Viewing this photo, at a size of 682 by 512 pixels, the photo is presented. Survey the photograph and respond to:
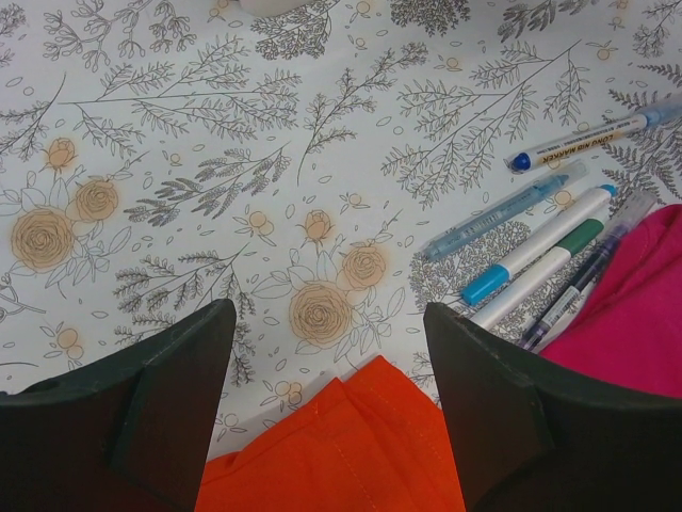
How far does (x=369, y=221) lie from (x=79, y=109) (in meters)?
0.204

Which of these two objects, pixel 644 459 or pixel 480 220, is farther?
pixel 480 220

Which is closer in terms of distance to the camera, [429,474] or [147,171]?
[429,474]

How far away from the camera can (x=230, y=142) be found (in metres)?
0.273

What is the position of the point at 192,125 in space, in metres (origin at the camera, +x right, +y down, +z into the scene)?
(-0.092, -0.088, 0.273)

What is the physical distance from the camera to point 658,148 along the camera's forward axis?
0.284m

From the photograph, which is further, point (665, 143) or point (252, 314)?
point (665, 143)

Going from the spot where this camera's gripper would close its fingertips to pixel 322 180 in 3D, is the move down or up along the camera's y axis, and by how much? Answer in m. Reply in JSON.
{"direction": "up", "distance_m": 0.069}

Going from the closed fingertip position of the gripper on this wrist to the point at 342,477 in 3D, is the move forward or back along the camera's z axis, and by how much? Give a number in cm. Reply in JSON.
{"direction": "forward", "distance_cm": 6.9}

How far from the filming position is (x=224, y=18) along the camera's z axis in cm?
28.1

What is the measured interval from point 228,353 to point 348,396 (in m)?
0.116

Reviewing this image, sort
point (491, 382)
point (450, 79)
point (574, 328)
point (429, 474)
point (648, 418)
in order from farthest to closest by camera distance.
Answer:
point (450, 79) > point (574, 328) > point (429, 474) > point (491, 382) > point (648, 418)

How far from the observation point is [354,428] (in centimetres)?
22.8

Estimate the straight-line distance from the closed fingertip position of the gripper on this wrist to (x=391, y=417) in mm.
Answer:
119

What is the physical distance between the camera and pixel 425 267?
0.884ft

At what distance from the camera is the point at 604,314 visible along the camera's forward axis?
254mm

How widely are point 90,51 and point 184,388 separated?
0.897 feet

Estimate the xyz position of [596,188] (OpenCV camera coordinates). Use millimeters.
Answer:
(175, -48, 275)

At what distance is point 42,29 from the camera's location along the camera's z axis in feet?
0.905

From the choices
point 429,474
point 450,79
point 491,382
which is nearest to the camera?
point 491,382

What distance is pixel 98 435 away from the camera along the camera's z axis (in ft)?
0.215

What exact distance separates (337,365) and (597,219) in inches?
7.78

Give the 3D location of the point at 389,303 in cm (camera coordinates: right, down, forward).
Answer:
(3.6, 2.8, 26.6)

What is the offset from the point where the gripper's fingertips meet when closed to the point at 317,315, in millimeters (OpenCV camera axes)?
(-8, 17, 115)

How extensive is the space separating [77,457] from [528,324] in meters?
0.265

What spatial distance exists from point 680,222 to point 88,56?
402 mm

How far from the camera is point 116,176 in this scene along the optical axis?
0.880 ft
